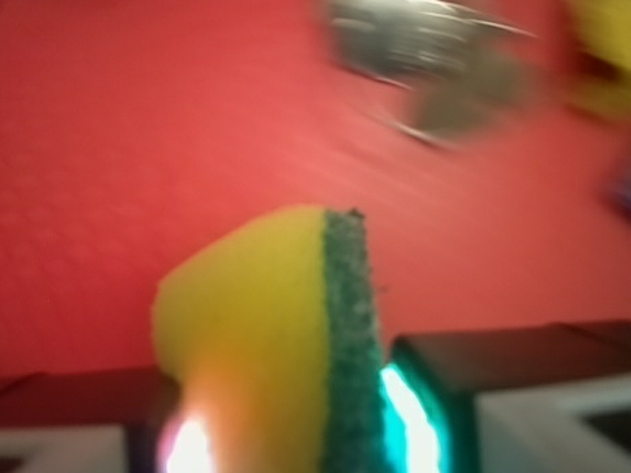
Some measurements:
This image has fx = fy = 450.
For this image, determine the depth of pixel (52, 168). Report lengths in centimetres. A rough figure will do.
about 12 centimetres

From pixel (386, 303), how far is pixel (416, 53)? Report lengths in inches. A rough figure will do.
about 3 inches

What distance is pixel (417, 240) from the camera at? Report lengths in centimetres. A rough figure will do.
about 13 centimetres

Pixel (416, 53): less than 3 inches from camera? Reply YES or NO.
NO

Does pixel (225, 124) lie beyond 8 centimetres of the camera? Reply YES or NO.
YES

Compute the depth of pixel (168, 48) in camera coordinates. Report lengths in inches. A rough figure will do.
about 5 inches

